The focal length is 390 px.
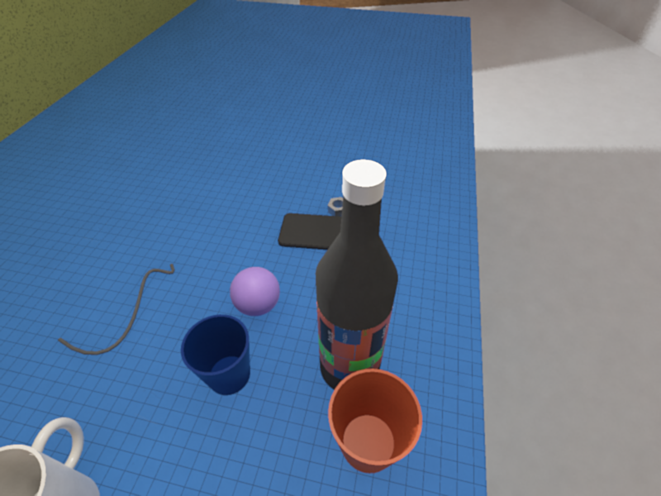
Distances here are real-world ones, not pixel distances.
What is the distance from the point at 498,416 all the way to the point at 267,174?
93.0 centimetres

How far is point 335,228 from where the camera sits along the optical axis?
65.2 cm

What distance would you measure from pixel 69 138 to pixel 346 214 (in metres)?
0.82

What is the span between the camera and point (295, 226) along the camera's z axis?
656 millimetres

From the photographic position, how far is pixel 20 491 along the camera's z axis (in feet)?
1.26

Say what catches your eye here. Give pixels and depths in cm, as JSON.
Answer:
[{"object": "bottle", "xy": [355, 280], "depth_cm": 32.5}, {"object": "ball", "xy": [254, 291], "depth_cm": 50.4}, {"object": "nut", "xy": [334, 206], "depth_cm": 69.4}]

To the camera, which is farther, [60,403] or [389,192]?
[389,192]

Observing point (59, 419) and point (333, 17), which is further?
point (333, 17)

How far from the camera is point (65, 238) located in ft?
2.13

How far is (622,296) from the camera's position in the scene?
1.39 meters

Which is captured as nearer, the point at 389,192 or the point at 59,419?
the point at 59,419

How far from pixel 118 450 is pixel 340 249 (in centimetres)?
34.7

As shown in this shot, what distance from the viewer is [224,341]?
0.48 m

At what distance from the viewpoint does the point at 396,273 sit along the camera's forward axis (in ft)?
1.17

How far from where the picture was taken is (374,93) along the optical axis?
977 mm

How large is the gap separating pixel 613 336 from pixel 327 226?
1164 millimetres

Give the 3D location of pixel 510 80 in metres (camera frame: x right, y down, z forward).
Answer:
(1.137, -1.058, 2.493)

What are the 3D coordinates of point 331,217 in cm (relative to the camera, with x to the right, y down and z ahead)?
(0.2, -5.3, 67.0)
